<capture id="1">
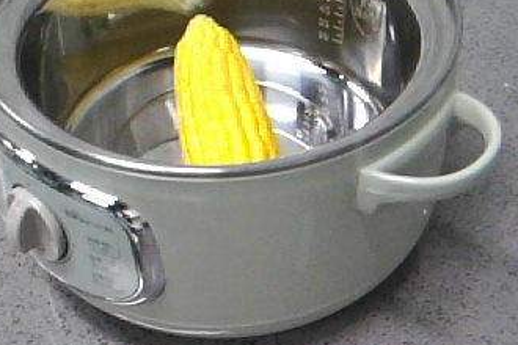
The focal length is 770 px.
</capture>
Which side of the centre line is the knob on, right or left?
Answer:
left
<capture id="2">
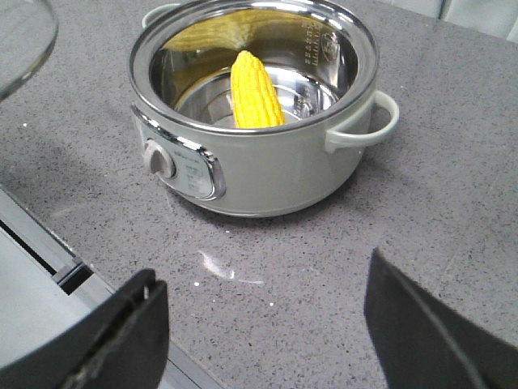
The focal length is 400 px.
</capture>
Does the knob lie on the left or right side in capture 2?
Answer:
left
